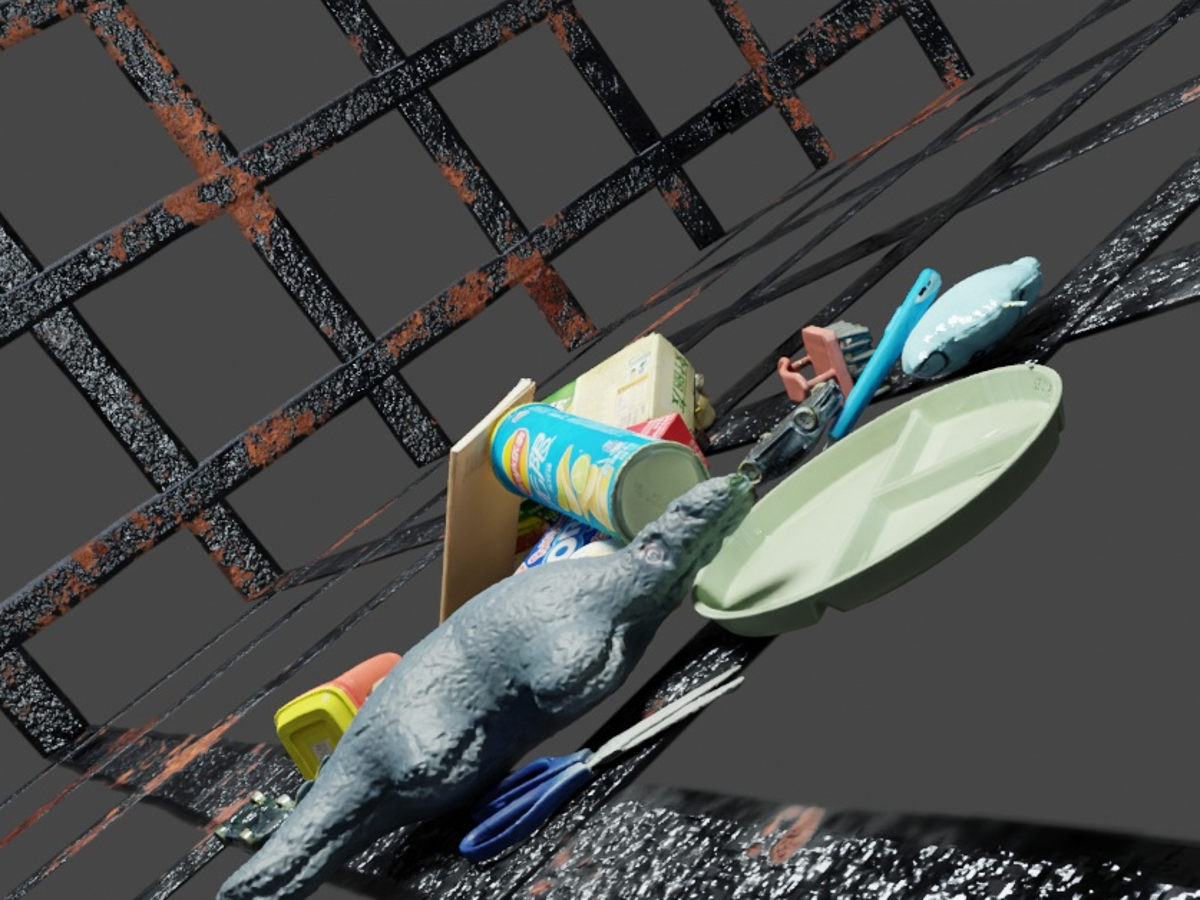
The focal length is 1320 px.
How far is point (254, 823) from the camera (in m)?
0.91
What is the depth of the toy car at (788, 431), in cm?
93.9
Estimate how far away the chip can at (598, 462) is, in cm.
87.9
